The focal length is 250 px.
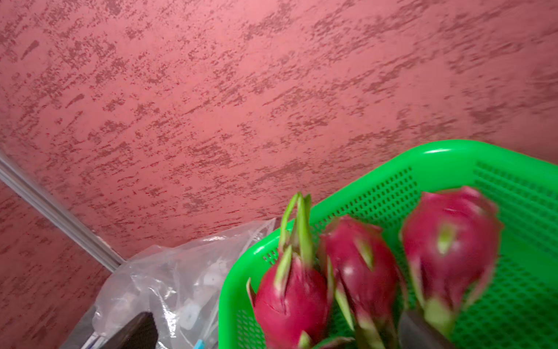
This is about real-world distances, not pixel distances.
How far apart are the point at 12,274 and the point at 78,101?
1.527 ft

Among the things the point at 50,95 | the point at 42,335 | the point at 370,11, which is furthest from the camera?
the point at 42,335

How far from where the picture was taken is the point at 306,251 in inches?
10.41

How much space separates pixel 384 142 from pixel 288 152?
14.7 centimetres

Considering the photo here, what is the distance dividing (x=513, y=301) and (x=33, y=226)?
967mm

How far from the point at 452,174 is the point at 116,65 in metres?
0.517

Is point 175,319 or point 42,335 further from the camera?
point 42,335

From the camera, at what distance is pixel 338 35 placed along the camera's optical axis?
12.12 inches

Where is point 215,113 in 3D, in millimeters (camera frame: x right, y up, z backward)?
(-103, 91, -401)

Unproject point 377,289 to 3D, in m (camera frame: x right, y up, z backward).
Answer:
(0.108, -0.118, -0.266)

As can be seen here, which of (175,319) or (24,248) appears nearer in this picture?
(175,319)

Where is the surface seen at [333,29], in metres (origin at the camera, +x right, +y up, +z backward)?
(0.066, 0.162, -0.305)

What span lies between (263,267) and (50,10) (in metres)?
0.467

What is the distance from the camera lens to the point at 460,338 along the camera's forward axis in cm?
24.6

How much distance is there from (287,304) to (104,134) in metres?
0.464

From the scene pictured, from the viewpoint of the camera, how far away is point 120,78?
403 mm

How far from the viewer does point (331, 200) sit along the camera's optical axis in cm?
35.6

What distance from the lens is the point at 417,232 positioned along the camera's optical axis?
267 mm

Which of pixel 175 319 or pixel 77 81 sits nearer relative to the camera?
pixel 175 319

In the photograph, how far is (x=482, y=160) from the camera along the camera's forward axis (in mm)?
298

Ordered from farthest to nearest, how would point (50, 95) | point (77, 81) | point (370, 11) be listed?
point (50, 95), point (77, 81), point (370, 11)

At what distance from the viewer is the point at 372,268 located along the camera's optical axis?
268 mm

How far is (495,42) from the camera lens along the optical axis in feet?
0.925
